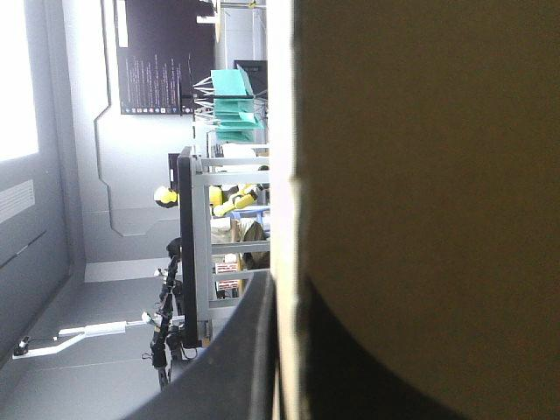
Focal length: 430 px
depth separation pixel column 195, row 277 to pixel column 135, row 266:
4.02 metres
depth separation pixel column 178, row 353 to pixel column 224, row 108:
1.35 metres
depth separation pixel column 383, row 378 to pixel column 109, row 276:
5.70 metres
